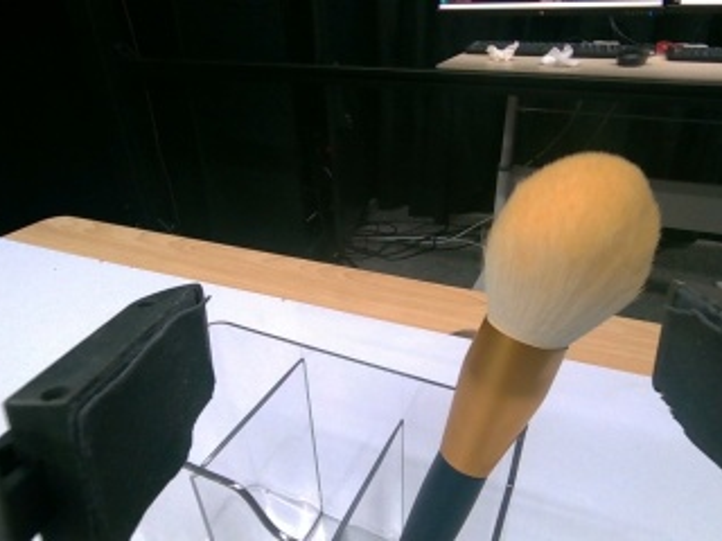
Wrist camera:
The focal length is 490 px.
<question>Which of the point at (271, 447) and the point at (233, 296) is the camera farther from?</question>
<answer>The point at (233, 296)</answer>
<question>What's the extra depth of the point at (375, 237) beyond the point at (621, 456)? A rough figure will do.</question>
<answer>1.73 m</answer>
<question>Could you estimate how far the point at (571, 350) is from the camera? A rough figure will do.</question>
<answer>0.36 m</answer>
<question>Give the depth of the point at (506, 373) relative to the camera. A rough figure will do.</question>
<answer>0.13 m</answer>
